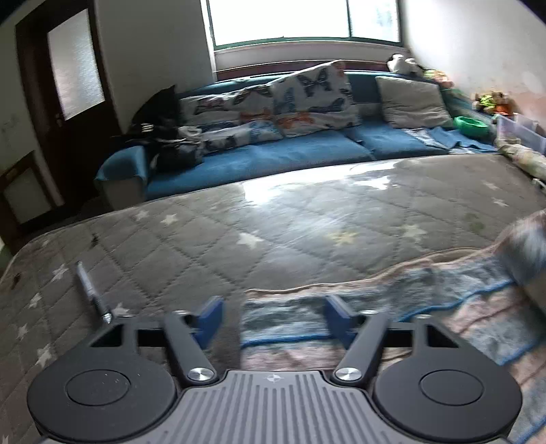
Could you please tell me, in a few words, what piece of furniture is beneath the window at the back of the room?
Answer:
A blue sofa
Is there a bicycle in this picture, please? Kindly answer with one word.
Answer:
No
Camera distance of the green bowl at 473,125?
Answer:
120.2cm
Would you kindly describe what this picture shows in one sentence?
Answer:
A black gripper is in front of a surface with a grey star-patterned cover and a striped, patterned cloth on it, with a cushioned blue sofa beneath a window in the background.
